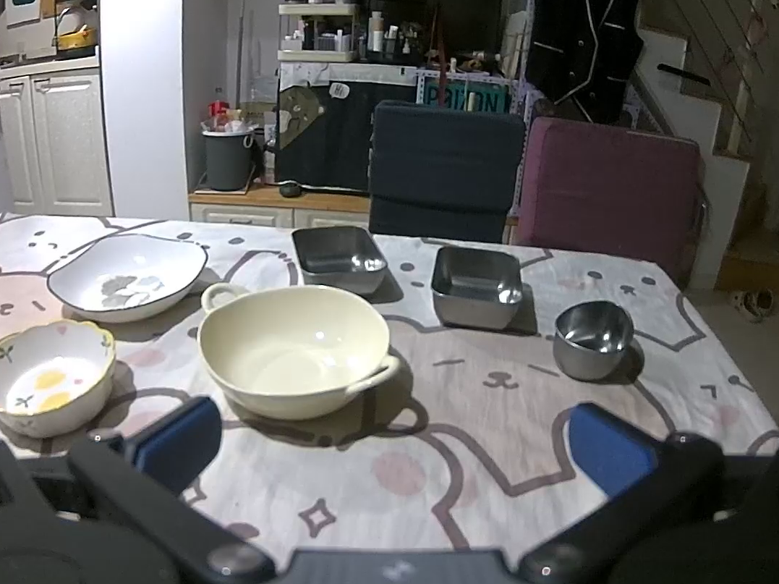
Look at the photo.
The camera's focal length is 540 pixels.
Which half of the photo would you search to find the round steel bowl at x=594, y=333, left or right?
right
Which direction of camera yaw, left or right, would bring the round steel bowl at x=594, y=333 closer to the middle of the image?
right
